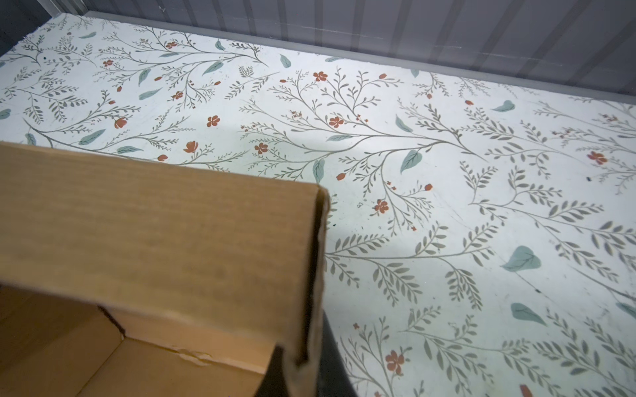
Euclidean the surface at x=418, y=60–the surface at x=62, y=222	39.6cm
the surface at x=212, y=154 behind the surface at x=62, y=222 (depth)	18.0cm
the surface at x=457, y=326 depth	16.7cm
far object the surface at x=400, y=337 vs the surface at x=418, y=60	the surface at x=418, y=60
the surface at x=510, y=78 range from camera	29.6cm
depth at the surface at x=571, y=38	25.4cm
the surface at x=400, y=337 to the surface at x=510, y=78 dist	34.2cm
